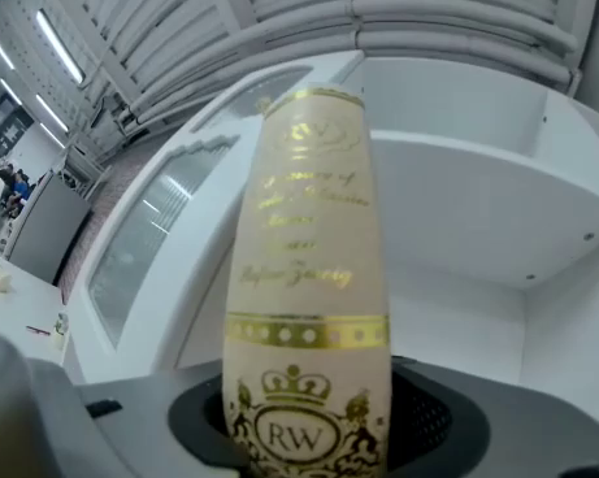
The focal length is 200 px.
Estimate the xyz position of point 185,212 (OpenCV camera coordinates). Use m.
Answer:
(-0.100, -0.024, 0.164)

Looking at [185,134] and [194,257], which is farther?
[185,134]

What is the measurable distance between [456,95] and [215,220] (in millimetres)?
480

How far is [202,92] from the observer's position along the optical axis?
1.263 meters

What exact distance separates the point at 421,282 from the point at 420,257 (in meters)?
0.048

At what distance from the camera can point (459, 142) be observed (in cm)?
13.0

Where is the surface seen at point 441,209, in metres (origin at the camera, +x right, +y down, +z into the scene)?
(0.160, -0.037, 0.190)

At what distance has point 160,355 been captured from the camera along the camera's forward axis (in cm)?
10.2

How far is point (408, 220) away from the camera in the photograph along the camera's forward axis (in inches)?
9.00

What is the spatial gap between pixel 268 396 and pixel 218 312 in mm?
107

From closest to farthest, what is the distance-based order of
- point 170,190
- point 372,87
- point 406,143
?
point 406,143
point 170,190
point 372,87

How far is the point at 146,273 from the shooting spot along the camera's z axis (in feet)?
0.507

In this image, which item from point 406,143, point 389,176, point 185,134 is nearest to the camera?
point 406,143

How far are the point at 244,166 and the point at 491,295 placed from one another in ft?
1.352

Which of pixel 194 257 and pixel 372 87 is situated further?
pixel 372 87

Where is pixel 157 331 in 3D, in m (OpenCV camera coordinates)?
(-0.097, 0.059, 0.110)

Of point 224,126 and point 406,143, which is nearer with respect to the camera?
point 406,143

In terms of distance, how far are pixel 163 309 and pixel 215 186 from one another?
106mm

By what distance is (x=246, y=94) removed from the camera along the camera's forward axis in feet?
1.129

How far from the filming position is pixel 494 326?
0.211 m

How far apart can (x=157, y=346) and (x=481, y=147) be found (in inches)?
11.43

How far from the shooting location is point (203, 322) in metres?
0.127

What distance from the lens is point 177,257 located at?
13.7 cm
